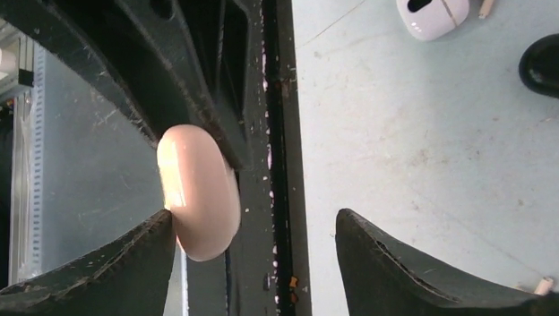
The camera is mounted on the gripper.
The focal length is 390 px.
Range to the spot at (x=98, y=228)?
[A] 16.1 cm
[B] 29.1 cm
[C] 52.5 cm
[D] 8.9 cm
C
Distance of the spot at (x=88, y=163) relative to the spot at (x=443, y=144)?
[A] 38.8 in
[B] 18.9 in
B
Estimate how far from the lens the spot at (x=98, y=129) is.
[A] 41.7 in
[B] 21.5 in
B
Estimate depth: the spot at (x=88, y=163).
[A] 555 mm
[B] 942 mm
A
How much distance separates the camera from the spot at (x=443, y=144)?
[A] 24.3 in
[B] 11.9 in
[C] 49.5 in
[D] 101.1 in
B
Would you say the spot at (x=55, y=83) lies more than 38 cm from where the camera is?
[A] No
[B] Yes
B
